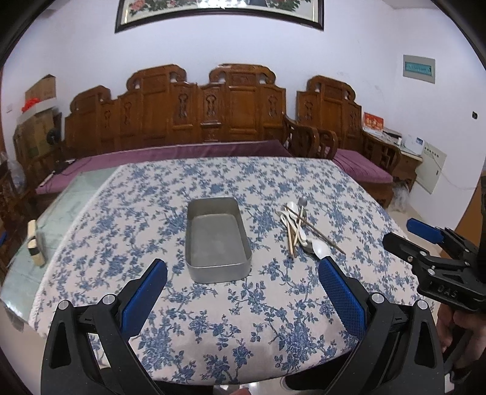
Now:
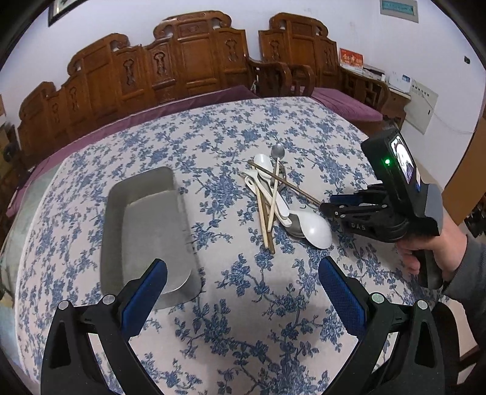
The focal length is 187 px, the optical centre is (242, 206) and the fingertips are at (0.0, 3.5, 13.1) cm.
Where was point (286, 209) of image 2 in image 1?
[305, 236]
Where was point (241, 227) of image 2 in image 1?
[276, 244]
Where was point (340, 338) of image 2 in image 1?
[332, 315]
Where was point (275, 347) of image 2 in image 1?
[291, 313]
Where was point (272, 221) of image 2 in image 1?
[295, 242]
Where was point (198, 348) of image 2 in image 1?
[242, 308]
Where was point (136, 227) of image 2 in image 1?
[202, 232]
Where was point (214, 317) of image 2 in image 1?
[255, 290]
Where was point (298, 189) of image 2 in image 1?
[313, 227]
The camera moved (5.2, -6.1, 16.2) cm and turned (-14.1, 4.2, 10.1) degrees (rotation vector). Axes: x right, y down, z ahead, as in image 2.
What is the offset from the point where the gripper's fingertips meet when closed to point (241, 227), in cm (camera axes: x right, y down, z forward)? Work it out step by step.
Same point in image 1: (276, 244)
Lens distortion: small
With the camera's turn undone = (276, 244) rotated by (14.1, -4.2, -10.1) degrees = (264, 192)
Disparity in y = 192 - 227 = -35 px
Pixels from centre = 192 - 206 = -14 px
Depth = (focal length * move down - pixels from centre * move ahead) / disparity = (187 * (-6.1) - (-14) * 16.2) / (-35) = (-1140.7 - (-226.8)) / (-35) = -913.9 / (-35) = 26.1 cm
Right of the camera = (x - centre x) * depth / focal length = (241 - 242) * 26.1 / 187 = -0.1 cm
Down from the camera = (y - centre y) * depth / focal length = (227 - 206) * 26.1 / 187 = 2.9 cm
From the fingertips = (right, down, depth) - fingertips = (-0.1, 2.9, 26.1) - (0.0, 3.5, 13.1) = (-0.1, -0.6, 13.0) cm
Would the fingertips close on that exact spot? no
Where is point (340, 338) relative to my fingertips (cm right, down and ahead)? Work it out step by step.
Same point in image 1: (332, 315)
Lens distortion: too large to triangulate
Depth ≈ 16.0 cm
Right of the camera ≈ 11.7 cm
Down from the camera ≈ 15.7 cm
From the fingertips = (right, down, depth) - fingertips = (11.7, 15.7, 16.0) - (0.0, 3.5, 13.1) = (11.7, 12.2, 2.9) cm
Would the fingertips close on that exact spot? no
